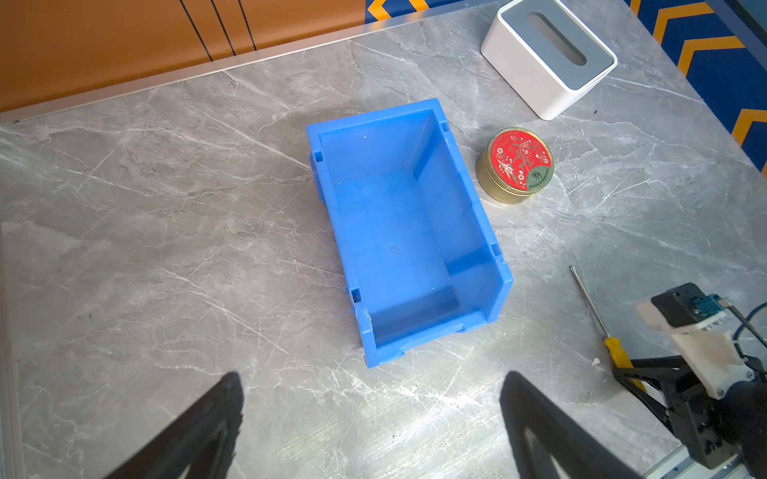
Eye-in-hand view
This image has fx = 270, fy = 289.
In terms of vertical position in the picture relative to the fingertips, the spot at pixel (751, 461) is further down.
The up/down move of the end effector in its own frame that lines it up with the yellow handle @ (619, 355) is 7.8in down.
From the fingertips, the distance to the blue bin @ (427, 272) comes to 11.0in.
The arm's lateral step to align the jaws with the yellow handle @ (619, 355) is 12.6in to the right.
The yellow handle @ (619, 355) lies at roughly 13.7in from the camera.
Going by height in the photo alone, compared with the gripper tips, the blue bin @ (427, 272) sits higher.
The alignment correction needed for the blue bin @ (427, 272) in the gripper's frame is 2.9in to the right and 4.6in down.
